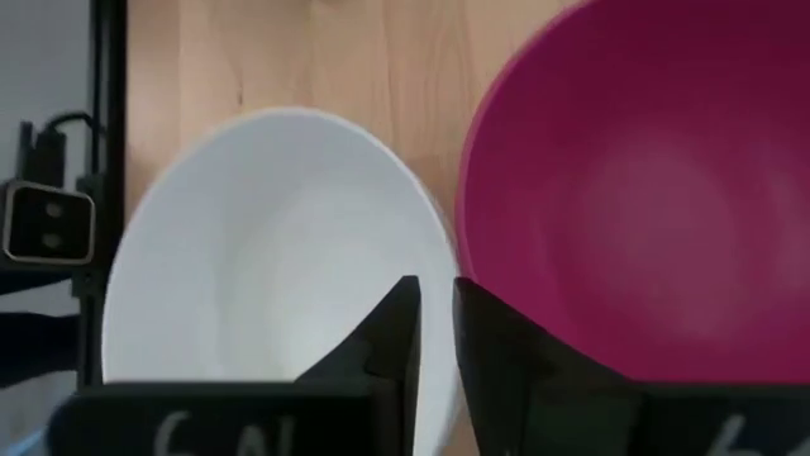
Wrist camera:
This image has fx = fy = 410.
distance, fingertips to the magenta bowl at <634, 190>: 12.0 cm
